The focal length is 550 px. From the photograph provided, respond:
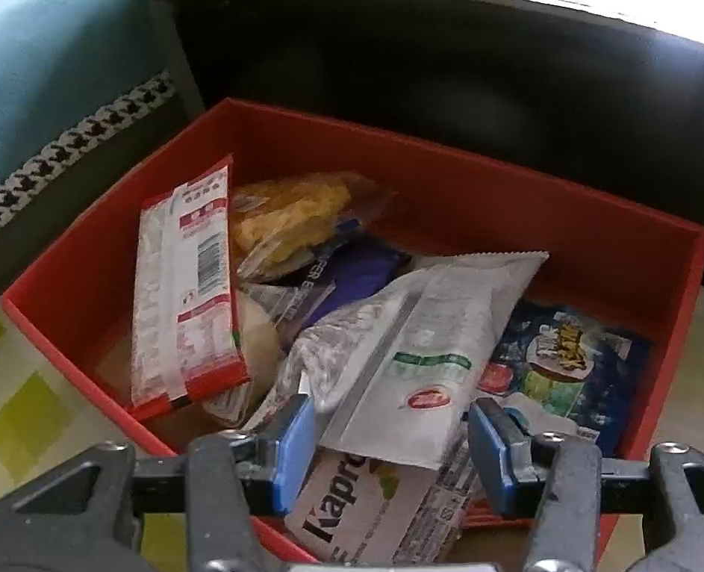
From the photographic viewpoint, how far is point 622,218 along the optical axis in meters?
0.21

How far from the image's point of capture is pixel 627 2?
19.4cm

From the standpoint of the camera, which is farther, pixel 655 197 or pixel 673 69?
pixel 655 197

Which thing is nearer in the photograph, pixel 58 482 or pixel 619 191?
pixel 58 482

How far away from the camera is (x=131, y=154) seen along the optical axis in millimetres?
413

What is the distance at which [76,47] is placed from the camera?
338 millimetres

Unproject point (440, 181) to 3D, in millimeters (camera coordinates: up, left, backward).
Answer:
(51, -43, -267)

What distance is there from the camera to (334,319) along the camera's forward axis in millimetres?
224

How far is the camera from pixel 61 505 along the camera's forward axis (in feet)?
0.25

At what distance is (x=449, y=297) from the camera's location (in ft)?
0.74

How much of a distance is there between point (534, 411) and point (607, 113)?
13.6 centimetres

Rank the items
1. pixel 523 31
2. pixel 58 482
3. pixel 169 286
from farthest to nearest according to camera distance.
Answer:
pixel 169 286
pixel 523 31
pixel 58 482

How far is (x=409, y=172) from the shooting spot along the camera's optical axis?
27.6 cm

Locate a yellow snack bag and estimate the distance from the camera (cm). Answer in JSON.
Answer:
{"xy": [296, 216], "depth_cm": 27.1}

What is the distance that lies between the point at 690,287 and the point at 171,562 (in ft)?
0.80

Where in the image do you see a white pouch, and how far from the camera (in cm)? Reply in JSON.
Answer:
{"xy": [429, 350], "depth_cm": 20.3}

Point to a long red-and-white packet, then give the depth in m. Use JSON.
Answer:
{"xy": [183, 291], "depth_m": 0.242}

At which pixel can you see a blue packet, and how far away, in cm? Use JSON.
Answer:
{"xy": [578, 367], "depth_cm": 21.4}

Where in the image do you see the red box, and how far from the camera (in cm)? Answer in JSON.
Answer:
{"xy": [676, 314], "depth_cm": 18.3}

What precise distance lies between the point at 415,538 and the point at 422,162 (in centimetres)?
17.3

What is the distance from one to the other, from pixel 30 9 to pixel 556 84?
1.202 ft

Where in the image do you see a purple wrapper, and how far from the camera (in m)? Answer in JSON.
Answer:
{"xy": [349, 273], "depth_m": 0.283}

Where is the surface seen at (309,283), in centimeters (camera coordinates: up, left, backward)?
(0.1, 2.0, -26.1)
